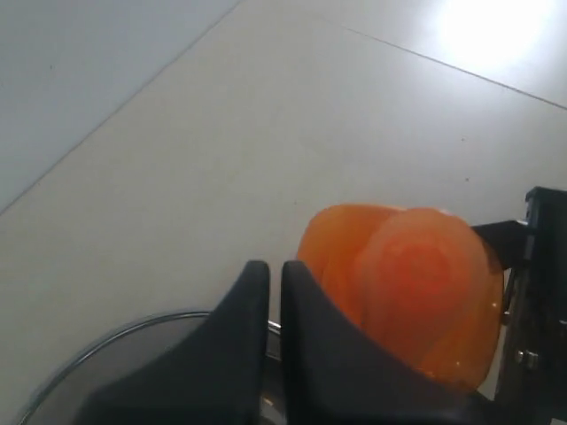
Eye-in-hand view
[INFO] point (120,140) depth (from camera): 47.5 cm
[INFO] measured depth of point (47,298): 36.5 cm
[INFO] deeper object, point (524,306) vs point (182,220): Point (182,220)
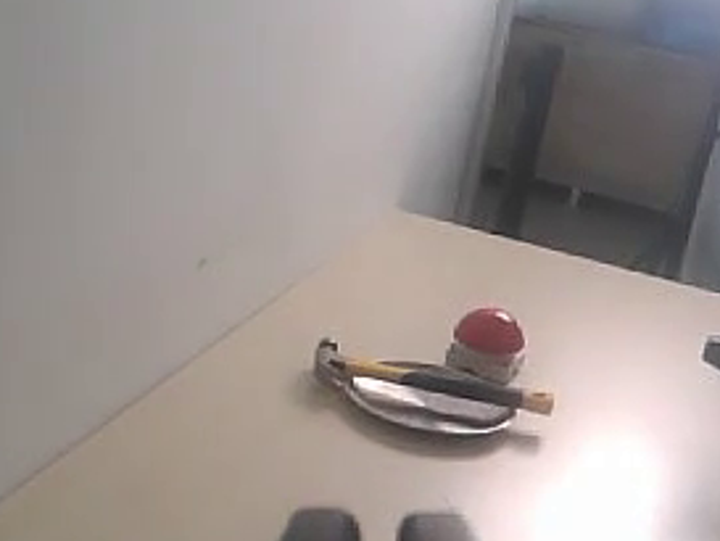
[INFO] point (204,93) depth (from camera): 128.0 cm
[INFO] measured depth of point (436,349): 163.7 cm
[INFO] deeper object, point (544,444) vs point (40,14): Point (544,444)
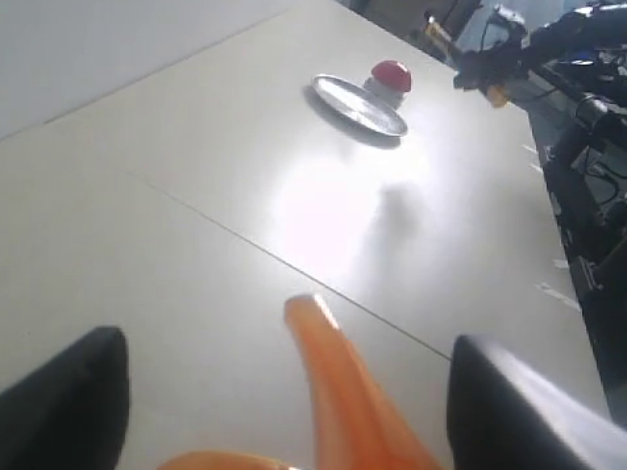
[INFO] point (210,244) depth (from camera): 64.2 cm
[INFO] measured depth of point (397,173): 102.7 cm
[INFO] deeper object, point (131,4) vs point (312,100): Point (312,100)
